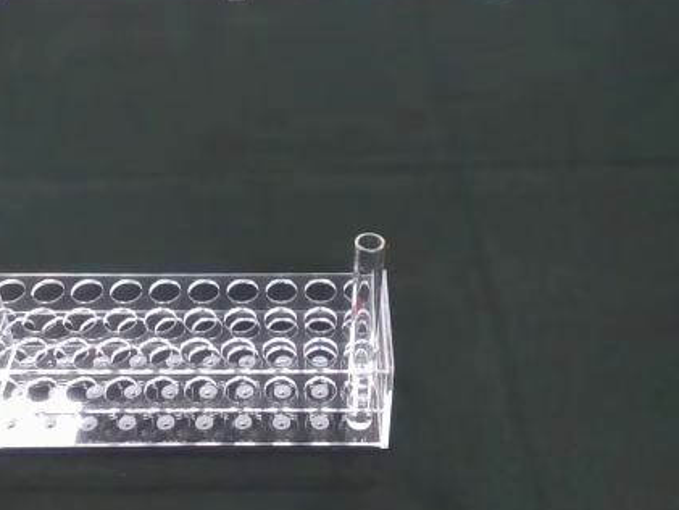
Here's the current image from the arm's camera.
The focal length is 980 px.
depth of the surface at (668, 443)
Report lengths in millimeters. Answer in a sentence. -> The depth of the surface at (668, 443) is 614 millimetres.
What's the range from the camera to the surface at (412, 231) in millimeters? Answer in a sentence. -> The range from the camera to the surface at (412, 231) is 749 millimetres.
If I'm looking through this camera, how far away is the surface at (649, 226) in millimeters? Answer in a sentence. -> From the lens, the surface at (649, 226) is about 758 millimetres away.
What's the straight distance from the surface at (299, 388) over to the surface at (649, 226) in millimeters? Answer in a sentence. -> In the real scene, the surface at (299, 388) and the surface at (649, 226) are separated by 326 millimetres, point to point.
Give me the range from the camera to the surface at (299, 388). Report lengths in millimeters. Answer in a sentence. -> The range from the camera to the surface at (299, 388) is 585 millimetres.
